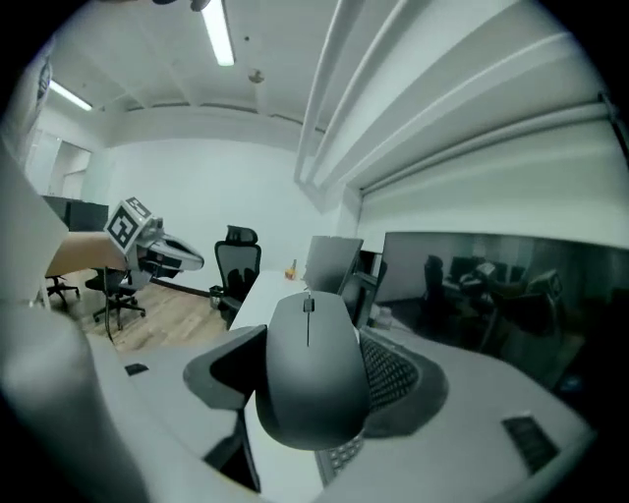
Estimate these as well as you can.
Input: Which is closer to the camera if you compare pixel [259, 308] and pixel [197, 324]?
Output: pixel [259, 308]
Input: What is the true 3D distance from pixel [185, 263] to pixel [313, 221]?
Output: approximately 1.94 m
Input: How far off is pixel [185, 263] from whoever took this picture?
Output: approximately 0.23 m
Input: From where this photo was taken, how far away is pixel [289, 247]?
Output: approximately 2.06 m
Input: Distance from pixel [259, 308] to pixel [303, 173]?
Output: approximately 1.96 m
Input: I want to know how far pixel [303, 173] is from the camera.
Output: approximately 2.02 m
